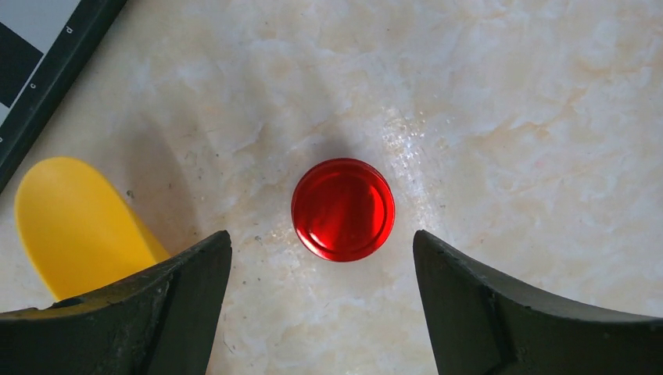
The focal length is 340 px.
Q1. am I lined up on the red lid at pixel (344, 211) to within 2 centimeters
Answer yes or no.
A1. No.

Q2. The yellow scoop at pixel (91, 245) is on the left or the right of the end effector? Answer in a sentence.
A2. For alignment with the yellow scoop at pixel (91, 245), the direction of travel is left.

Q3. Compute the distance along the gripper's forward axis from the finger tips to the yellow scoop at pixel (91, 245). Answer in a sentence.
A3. The remaining forward travel before the fingers are even with the yellow scoop at pixel (91, 245) is 0.010 meters.

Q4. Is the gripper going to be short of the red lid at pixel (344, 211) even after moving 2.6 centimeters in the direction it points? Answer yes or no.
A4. Yes.

